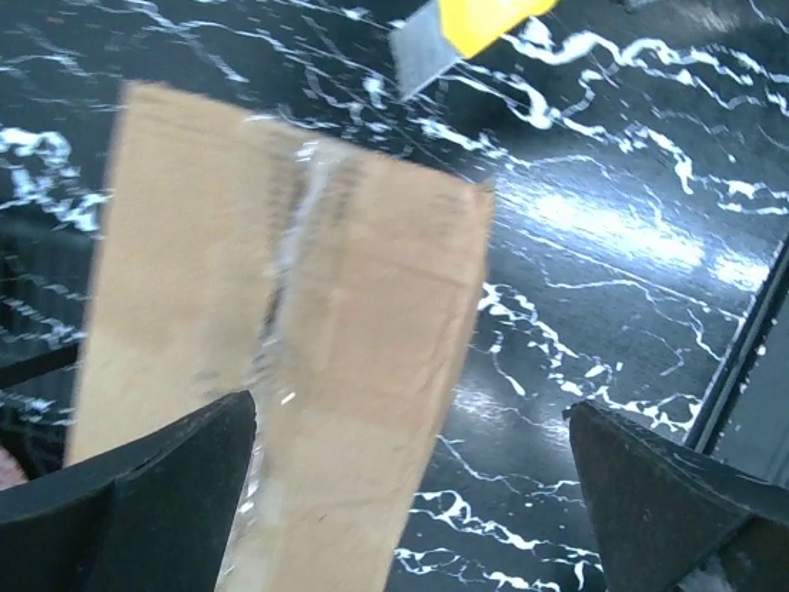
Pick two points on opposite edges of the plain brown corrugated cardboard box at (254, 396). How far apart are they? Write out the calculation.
Real size ≈ 14.7 cm
Endpoints: (86, 355), (433, 441)
Size in the image = sqrt((433 - 86)^2 + (441 - 355)^2) = 357 px
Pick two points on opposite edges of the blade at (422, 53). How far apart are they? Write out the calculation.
Real size ≈ 1.7 cm
Endpoints: (402, 27), (439, 76)
Size in the image = sqrt((439 - 402)^2 + (76 - 27)^2) = 61 px
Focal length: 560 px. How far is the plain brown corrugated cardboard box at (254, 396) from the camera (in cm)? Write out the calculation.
Depth = focal length * real size / size in the image = 560 * 14.7 / 357 = 23.1 cm
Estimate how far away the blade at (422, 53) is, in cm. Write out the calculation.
Depth = focal length * real size / size in the image = 560 * 1.7 / 61 = 15.6 cm
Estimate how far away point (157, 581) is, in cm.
9.8
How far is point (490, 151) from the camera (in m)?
0.369
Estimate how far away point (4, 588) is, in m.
0.064
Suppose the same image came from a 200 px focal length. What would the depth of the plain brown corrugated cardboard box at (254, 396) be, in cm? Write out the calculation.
Depth = focal length * real size / size in the image = 200 * 14.7 / 357 = 8.2 cm
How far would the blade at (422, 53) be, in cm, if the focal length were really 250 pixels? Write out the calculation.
Depth = focal length * real size / size in the image = 250 * 1.7 / 61 = 7.0 cm
